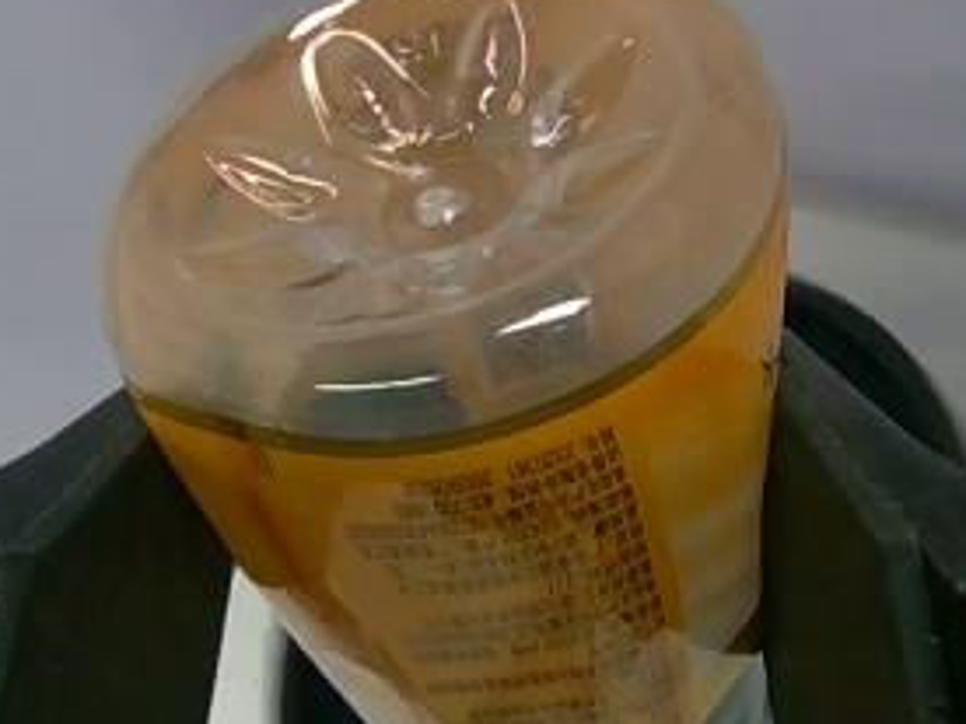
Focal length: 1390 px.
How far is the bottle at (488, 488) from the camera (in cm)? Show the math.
Actual size ≈ 4.8 cm
Opposite edges: (199, 497), (762, 481)
Apparent size = √((762 - 199)² + (497 - 481)²) = 563 px
Depth = focal length × actual size / apparent size = 1390 × 4.8 / 563 = 11.9 cm
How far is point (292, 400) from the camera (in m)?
0.11
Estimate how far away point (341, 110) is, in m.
0.14
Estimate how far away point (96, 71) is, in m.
0.69
